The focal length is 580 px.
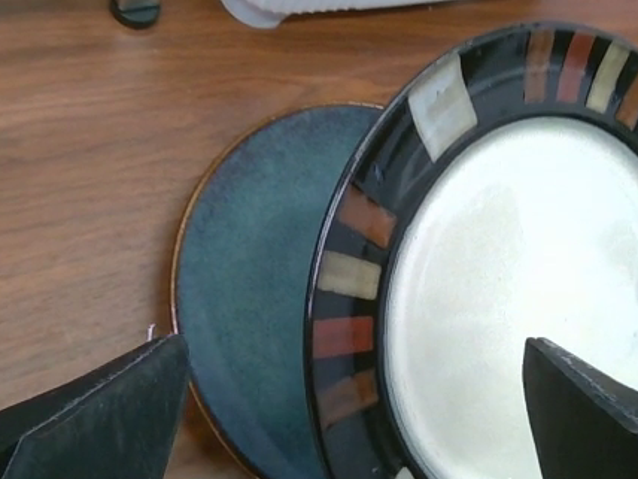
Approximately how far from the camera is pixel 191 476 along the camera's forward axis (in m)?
0.250

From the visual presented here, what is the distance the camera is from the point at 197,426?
10.12 inches

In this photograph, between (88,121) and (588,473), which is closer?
(588,473)

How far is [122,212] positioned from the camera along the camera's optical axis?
0.274m

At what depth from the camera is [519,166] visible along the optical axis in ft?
0.707

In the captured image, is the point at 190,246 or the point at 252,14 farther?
the point at 252,14

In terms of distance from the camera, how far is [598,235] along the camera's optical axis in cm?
23.3

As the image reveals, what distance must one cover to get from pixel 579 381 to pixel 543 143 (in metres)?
0.135

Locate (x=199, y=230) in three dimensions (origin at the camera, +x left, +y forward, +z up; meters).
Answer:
(0.051, 0.258, 0.004)

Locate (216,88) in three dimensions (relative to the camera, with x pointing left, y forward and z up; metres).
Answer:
(0.052, 0.311, 0.078)

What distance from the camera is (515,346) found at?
218 mm

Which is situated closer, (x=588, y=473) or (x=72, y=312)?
(x=588, y=473)

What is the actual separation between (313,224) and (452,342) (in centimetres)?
11.2

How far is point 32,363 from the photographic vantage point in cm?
24.2

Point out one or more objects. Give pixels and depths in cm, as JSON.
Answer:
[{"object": "dark-blue plate", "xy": [251, 324], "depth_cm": 26.4}]

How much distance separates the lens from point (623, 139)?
228 mm

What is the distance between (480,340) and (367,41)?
22.2 cm

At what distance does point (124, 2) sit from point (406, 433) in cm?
23.7
